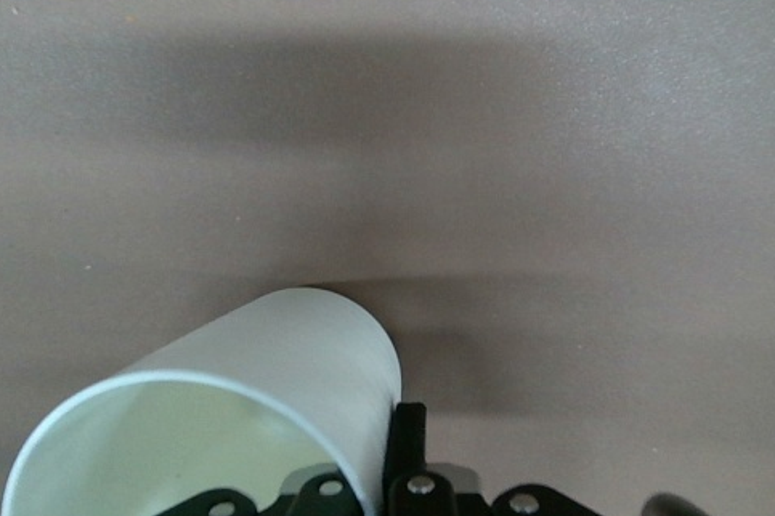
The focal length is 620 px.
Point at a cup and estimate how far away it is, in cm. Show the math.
Location: (286, 387)
Edge pixels: (27, 440), (388, 431)
Apparent span = √((388 - 27)² + (440 - 431)²) = 361 px
Physical span ≈ 7.5 cm
Depth = focal length × physical span / apparent span = 620 × 7.5 / 361 = 12.9 cm
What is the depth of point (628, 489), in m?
0.191
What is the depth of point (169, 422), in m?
0.176
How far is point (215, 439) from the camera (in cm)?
18.9
